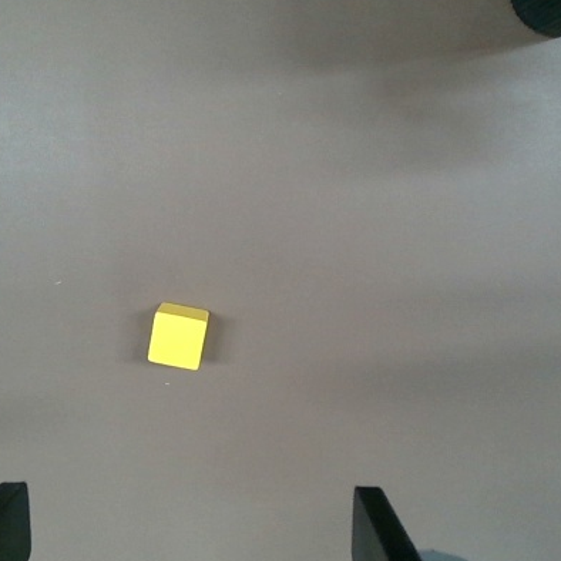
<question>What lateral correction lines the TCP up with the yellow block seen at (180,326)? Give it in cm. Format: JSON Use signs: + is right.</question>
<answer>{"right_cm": -3.6}</answer>
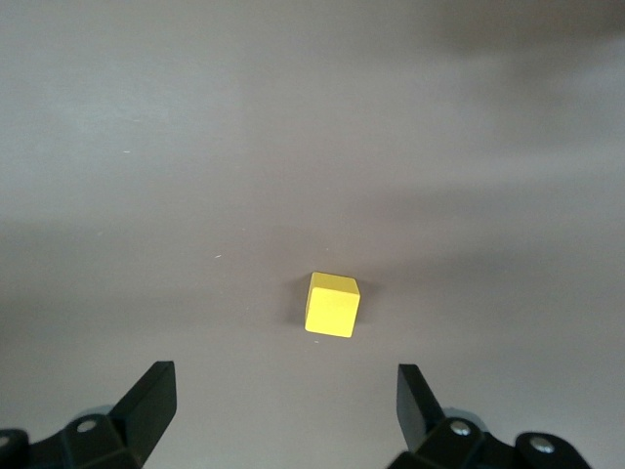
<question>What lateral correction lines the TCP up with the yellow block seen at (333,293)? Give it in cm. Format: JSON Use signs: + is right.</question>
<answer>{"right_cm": 3.2}</answer>
